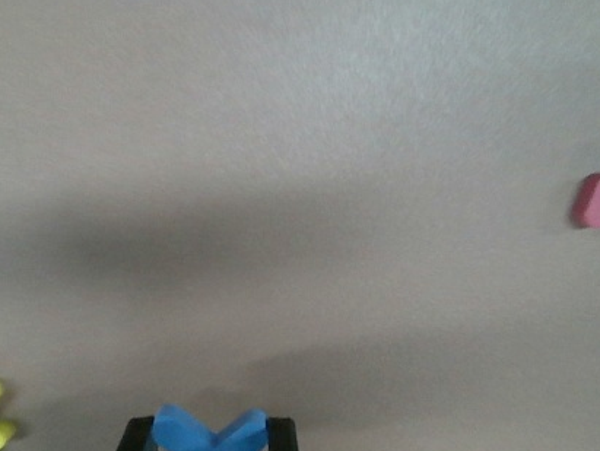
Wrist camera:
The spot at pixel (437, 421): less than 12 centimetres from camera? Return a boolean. False
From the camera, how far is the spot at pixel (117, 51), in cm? 16.8 centimetres.
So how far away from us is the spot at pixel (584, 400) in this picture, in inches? 7.5 inches.
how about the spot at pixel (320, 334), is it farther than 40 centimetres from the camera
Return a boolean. False
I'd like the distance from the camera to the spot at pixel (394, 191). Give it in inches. 7.0 inches.
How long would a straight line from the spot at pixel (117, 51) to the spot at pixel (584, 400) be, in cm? 18.6 centimetres.
